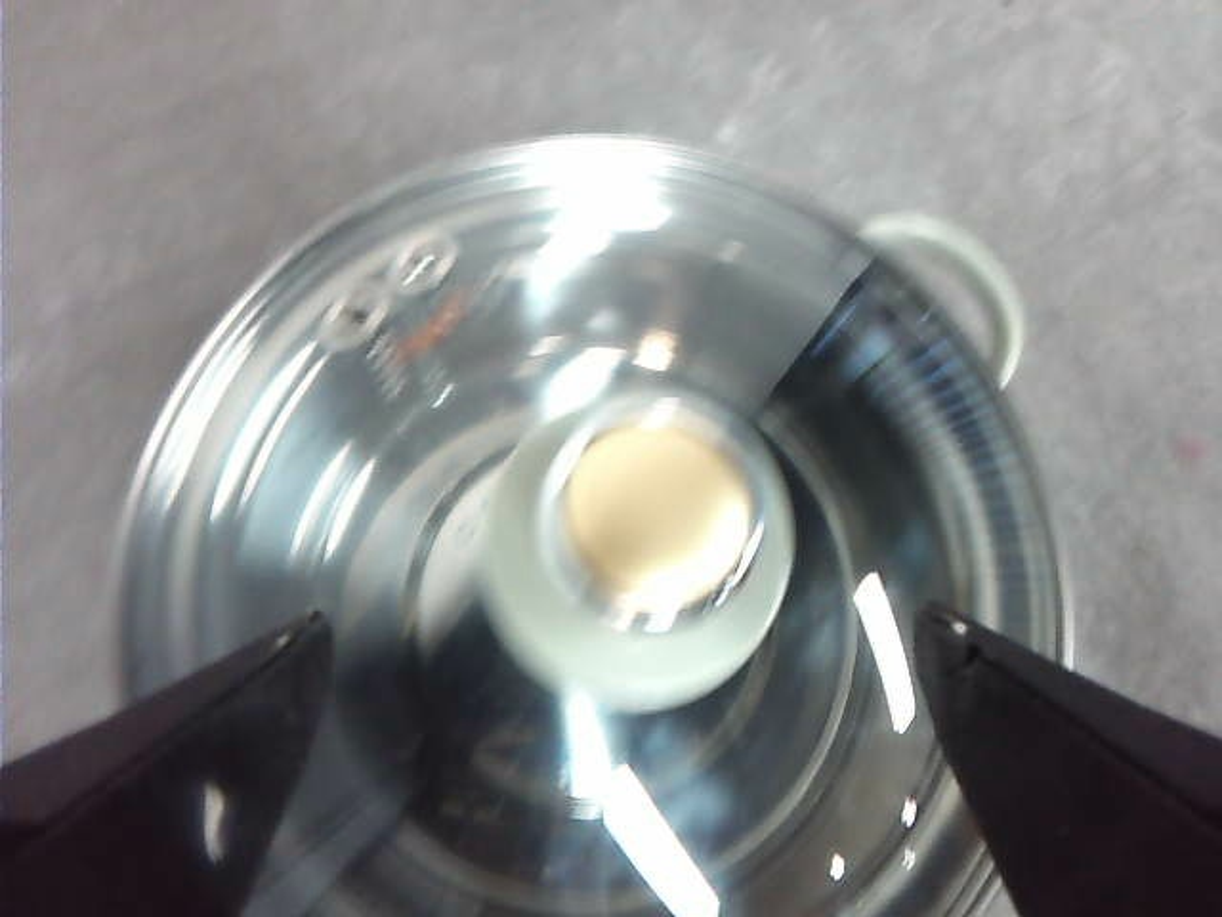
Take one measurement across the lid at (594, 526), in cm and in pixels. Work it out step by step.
Physical size ≈ 24.3 cm
Edge pixels: (129, 523), (1047, 530)
Size in the image = sqrt((1047 - 129)^2 + (530 - 523)^2) = 918 px
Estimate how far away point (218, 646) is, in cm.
22.2
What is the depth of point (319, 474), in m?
0.263
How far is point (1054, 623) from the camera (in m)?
0.236
